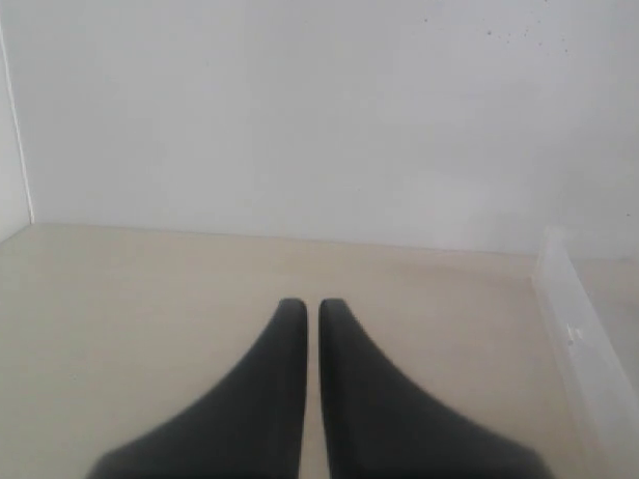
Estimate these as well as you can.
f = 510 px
1. Depth estimate for point (355, 65), please.
about 0.561m
2. Estimate, in the real 3D scene, the distance from point (558, 92) to point (108, 11).
about 0.506m
3. What's the 3D distance point (355, 65) to point (417, 237)?
about 0.226m
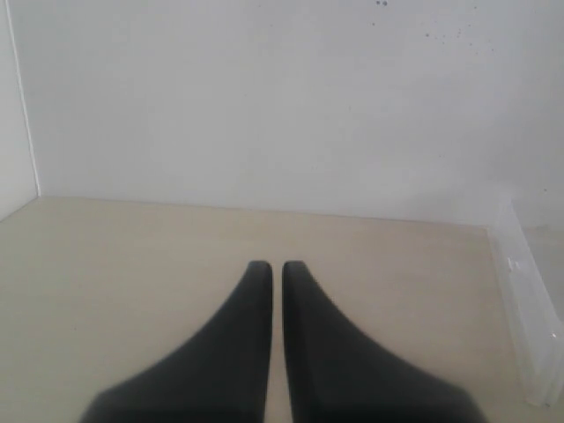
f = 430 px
4. Depth estimate for point (426, 167), please.
about 0.612m
5. Estimate, in the real 3D scene, the distance from point (464, 150) to point (93, 282).
about 0.497m
6. What's the 3D distance point (382, 191) to point (514, 348)?
about 0.278m
